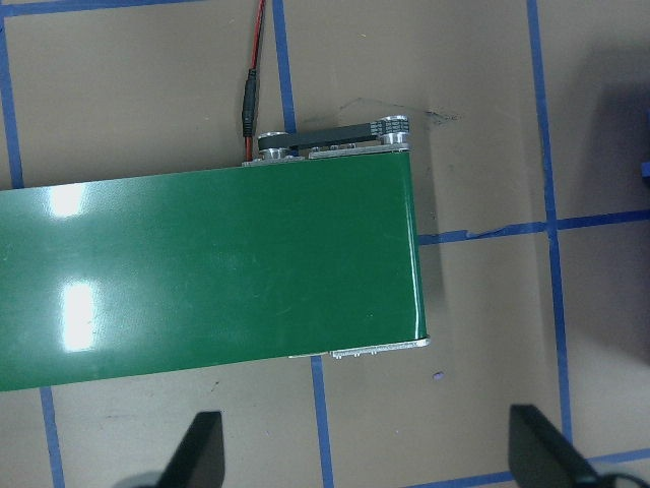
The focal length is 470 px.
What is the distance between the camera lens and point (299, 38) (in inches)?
16.52

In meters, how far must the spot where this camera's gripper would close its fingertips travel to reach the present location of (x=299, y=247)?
0.212

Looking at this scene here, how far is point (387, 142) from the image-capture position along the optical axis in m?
0.365

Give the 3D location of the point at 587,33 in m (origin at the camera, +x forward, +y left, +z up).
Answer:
(0.439, -0.241, 0.195)

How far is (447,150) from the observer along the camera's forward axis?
43.4cm

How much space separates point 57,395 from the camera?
0.418 m

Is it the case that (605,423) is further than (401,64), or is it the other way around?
(605,423)

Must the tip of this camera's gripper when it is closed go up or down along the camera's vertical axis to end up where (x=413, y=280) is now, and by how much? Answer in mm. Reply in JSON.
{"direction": "up", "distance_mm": 29}

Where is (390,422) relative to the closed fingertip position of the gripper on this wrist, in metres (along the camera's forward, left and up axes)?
(0.282, -0.045, -0.111)

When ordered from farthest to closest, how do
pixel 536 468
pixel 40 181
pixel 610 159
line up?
pixel 610 159 → pixel 40 181 → pixel 536 468

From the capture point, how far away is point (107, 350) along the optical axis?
35.2 cm

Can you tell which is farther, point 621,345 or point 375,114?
point 621,345

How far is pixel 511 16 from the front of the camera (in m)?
0.433

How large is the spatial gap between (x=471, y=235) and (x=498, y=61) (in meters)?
0.163

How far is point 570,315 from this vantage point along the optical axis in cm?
45.0

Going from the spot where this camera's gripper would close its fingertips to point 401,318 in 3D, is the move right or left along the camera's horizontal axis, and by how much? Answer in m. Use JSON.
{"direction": "right", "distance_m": 0.044}

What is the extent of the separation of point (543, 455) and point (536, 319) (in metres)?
0.356

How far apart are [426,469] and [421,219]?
0.780 ft

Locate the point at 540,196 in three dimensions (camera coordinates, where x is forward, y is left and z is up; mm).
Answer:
(443, -198, 42)

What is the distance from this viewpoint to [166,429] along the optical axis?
0.427 metres

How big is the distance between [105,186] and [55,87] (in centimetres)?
13.0

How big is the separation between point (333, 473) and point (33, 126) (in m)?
0.413

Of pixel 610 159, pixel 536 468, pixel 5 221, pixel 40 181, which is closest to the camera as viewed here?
pixel 536 468

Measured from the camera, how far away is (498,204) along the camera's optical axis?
44.0 cm

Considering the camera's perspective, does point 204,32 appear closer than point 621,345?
Yes

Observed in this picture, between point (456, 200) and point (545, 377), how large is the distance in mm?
192

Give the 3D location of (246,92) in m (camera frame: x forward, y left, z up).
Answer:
(0.411, 0.074, 0.131)
